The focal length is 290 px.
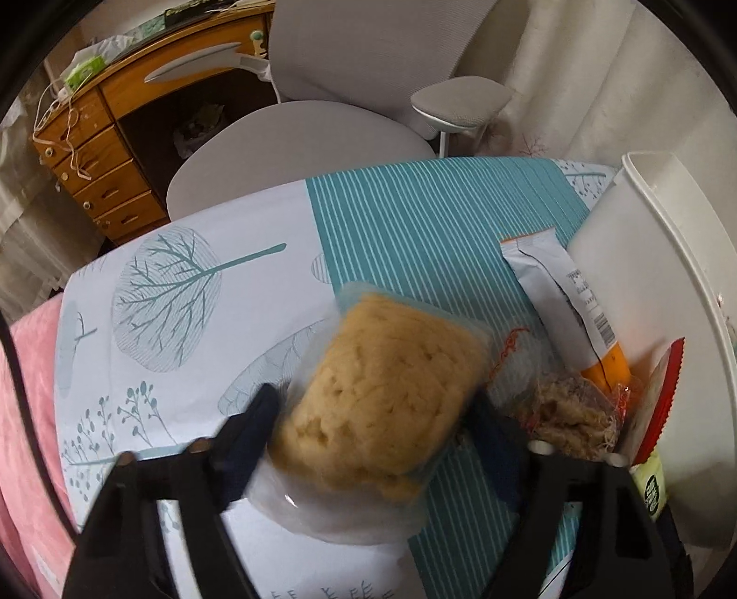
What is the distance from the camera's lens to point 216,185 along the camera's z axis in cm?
42.9

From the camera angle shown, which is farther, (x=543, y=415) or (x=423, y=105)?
(x=423, y=105)

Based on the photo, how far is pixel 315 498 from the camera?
8.6 centimetres

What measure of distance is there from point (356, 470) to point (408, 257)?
108 mm

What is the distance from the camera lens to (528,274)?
0.14 m

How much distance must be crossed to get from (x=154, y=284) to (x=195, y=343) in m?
0.06

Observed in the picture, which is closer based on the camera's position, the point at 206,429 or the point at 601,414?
the point at 601,414

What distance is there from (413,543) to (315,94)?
0.74 metres

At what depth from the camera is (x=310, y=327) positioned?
5.31 inches

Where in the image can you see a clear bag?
(383,394)

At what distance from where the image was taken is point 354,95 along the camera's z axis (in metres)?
0.50

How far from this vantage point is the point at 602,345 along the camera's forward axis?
0.12 m

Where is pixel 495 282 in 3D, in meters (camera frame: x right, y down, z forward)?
(0.070, -0.010, 0.149)

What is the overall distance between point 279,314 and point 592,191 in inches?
11.58

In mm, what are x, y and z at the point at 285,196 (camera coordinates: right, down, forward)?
(-53, -65, 169)

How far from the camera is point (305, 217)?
0.16 m

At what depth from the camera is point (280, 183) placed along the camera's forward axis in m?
0.43

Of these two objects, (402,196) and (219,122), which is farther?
(219,122)
